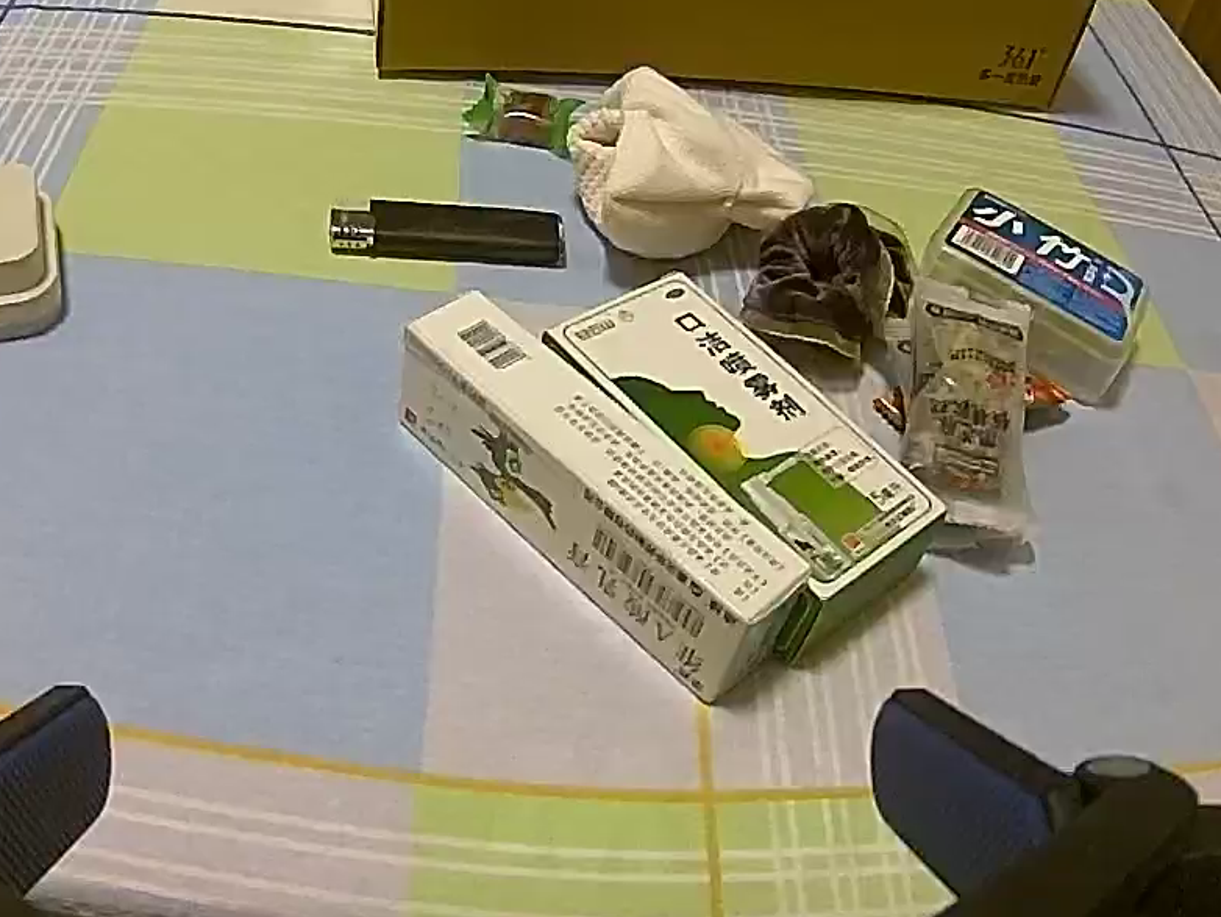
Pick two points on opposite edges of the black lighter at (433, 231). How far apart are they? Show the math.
Real span ≈ 8.2 cm
Endpoints: (327, 225), (564, 240)
Apparent span = √((564 - 327)² + (240 - 225)²) = 237 px
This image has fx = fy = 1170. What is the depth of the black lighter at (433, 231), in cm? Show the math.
Depth = focal length · real span / apparent span = 1170 · 8.2 / 237 = 40.5 cm
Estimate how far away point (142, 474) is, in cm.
32.5
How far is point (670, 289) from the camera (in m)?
0.36
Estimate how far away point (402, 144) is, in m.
0.45
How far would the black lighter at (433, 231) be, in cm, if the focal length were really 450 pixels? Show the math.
Depth = focal length · real span / apparent span = 450 · 8.2 / 237 = 15.6 cm
